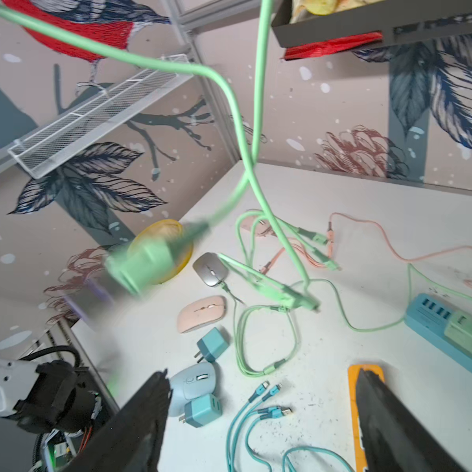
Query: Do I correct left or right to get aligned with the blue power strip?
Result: right
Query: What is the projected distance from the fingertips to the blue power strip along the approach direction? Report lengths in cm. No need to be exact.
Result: approximately 20 centimetres
